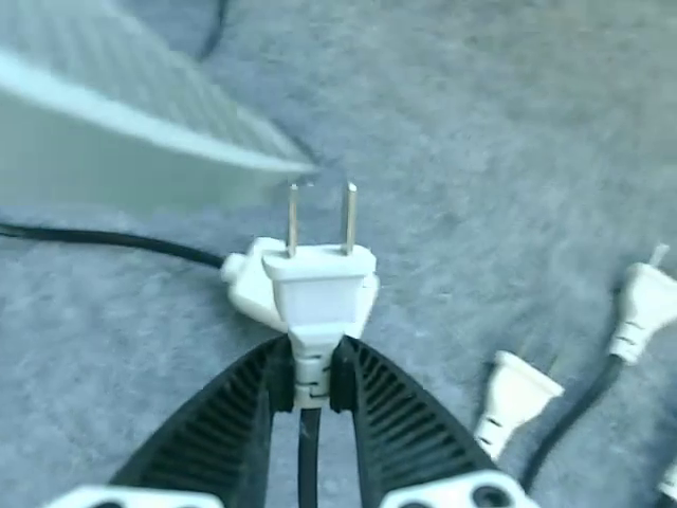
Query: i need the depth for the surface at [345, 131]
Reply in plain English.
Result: In this image, the depth of the surface at [345, 131] is roughly 21 centimetres.
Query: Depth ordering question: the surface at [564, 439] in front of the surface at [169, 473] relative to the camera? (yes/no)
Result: no
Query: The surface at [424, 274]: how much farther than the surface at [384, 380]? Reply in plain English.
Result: Taking the surface at [384, 380] as the reference, the surface at [424, 274] is farther away by 8 centimetres.
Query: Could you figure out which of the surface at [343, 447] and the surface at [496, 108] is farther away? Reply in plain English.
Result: In terms of distance to the camera, between the surface at [343, 447] and the surface at [496, 108] the larger belongs to the surface at [496, 108].
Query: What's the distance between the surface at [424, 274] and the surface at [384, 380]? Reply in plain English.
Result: In the real scene, the surface at [424, 274] and the surface at [384, 380] are separated by 9 centimetres, point to point.
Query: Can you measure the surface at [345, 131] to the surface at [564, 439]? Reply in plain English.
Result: The surface at [345, 131] and the surface at [564, 439] sit about 15 centimetres from each other.
